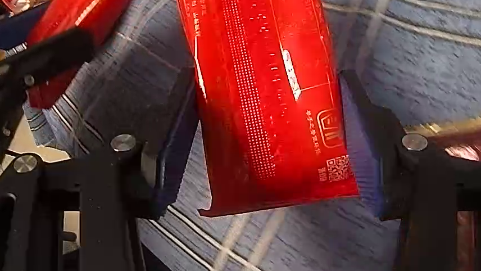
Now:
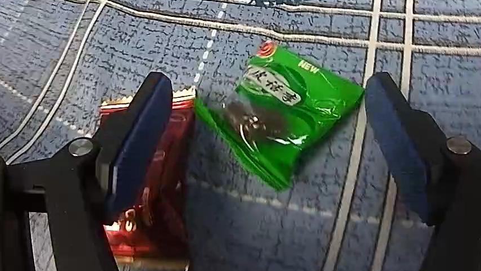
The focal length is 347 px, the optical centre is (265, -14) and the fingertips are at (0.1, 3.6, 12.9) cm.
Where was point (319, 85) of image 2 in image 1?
out of view
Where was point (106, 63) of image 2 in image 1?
[394, 86]
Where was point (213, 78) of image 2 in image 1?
out of view
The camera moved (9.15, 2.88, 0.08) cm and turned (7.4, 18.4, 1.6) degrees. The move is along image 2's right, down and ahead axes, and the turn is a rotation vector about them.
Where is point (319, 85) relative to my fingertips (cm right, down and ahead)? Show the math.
Match in image 1: out of view, so can't triangulate
Estimated depth ≈ 12.1 cm
Right of the camera ≈ 2.0 cm
Down from the camera ≈ 3.6 cm
Offset = (right, down, depth) − fingertips = (2.0, 3.6, 12.1) − (0.1, 3.6, 12.9) = (1.9, 0.0, -0.8) cm
If I closed now, would that point be between the fingertips? yes
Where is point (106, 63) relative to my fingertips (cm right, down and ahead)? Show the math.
Match in image 1: (394, 86)
Lens distortion: too large to triangulate
Estimated depth ≈ 15.4 cm
Right of the camera ≈ -7.8 cm
Down from the camera ≈ 3.8 cm
Offset = (right, down, depth) − fingertips = (-7.8, 3.8, 15.4) − (0.1, 3.6, 12.9) = (-7.9, 0.2, 2.5) cm
If I closed now, would that point be between the fingertips? no
